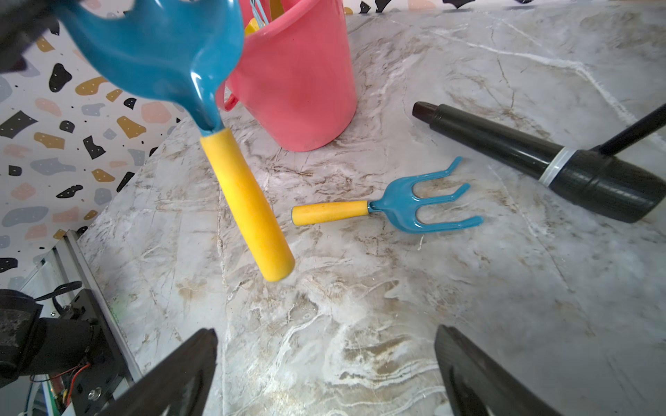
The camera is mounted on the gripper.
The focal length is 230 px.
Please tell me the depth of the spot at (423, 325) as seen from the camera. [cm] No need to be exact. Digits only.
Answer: 23
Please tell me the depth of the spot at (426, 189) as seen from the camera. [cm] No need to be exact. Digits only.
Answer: 29
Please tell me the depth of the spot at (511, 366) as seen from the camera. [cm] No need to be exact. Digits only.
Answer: 19
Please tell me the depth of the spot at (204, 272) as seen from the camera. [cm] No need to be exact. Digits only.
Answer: 35
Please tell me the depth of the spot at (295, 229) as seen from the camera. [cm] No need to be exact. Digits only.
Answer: 32
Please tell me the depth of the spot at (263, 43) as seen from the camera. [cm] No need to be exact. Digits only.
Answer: 22
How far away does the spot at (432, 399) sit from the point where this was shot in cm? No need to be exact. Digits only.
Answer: 20
